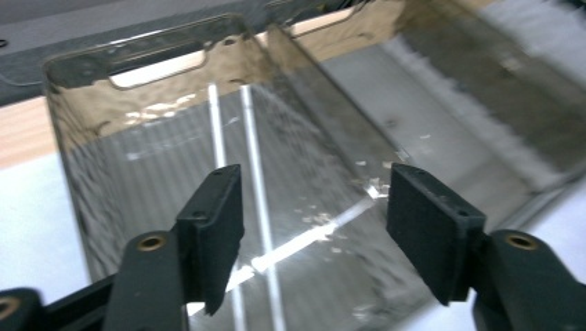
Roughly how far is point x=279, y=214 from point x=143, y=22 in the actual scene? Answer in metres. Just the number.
1.482
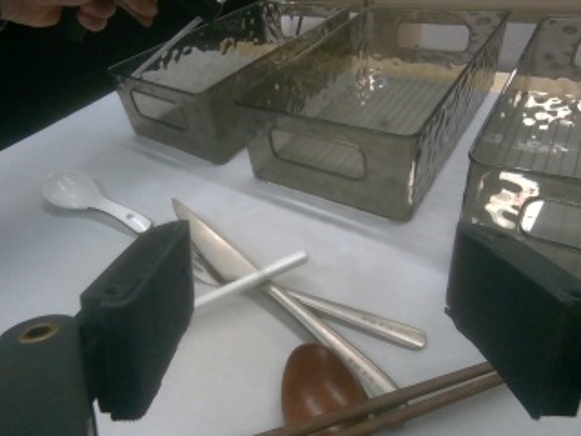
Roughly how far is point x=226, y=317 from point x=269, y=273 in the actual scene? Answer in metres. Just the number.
0.040
